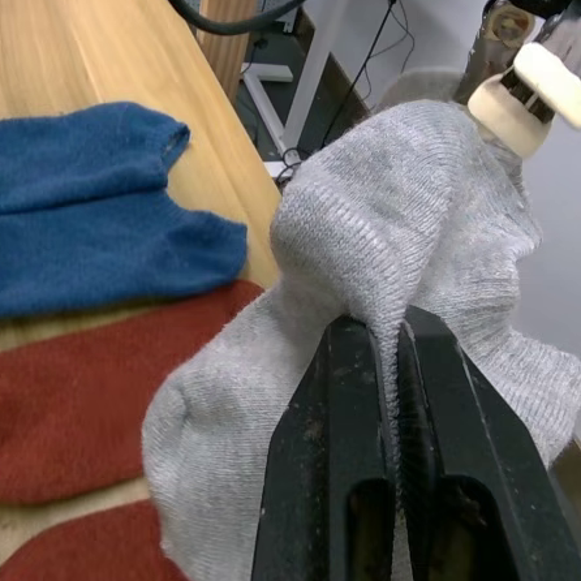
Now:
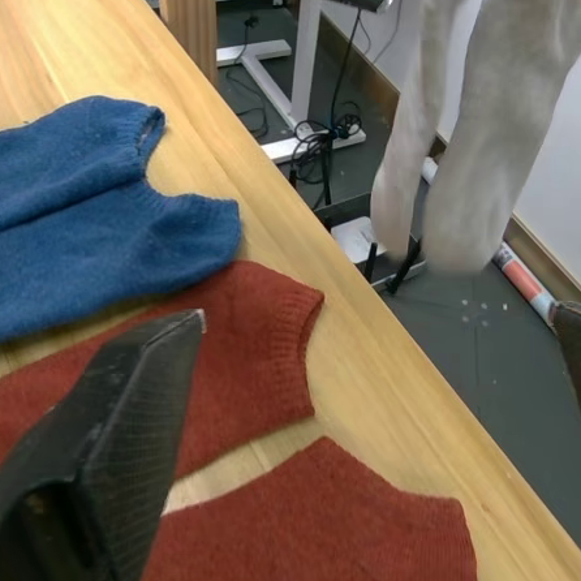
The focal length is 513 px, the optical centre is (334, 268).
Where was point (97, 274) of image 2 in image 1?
[112, 269]
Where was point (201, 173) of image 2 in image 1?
[215, 193]
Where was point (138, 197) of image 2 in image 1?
[157, 204]
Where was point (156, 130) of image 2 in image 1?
[180, 145]
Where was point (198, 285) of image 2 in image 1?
[202, 296]
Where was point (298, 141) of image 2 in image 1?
[285, 166]
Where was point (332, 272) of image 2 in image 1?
hidden
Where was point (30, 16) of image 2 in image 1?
[75, 11]
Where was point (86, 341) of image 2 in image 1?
[93, 330]
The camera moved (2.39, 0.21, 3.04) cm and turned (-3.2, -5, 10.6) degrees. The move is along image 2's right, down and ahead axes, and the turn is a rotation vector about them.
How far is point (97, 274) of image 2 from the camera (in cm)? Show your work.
In image 1: (112, 269)
Lens distortion: small
With the camera's turn undone = (112, 269) rotated by (3.2, 5, -10.6) degrees = (164, 276)
Disparity in x = 164 − 97 = 67 px
Pixels from centre = 164 − 334 = -170 px
Depth = (focal length × move right − pixels from centre × move ahead) ÷ disparity = (513 × 2.39 − (-170) × 3.04) ÷ 67 = (1226.07 − (-516.8)) ÷ 67 = 1742.87 ÷ 67 = 26.0 cm
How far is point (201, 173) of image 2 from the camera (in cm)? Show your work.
In image 1: (215, 193)
Lens distortion: small
With the camera's turn undone = (215, 193) rotated by (3.2, 5, -10.6) degrees = (246, 184)
Disparity in x = 246 − 201 = 45 px
Pixels from centre = 246 − 334 = -88 px
Depth = (focal length × move right − pixels from centre × move ahead) ÷ disparity = (513 × 2.39 − (-88) × 3.04) ÷ 45 = (1226.07 − (-267.52)) ÷ 45 = 1493.59 ÷ 45 = 33.2 cm
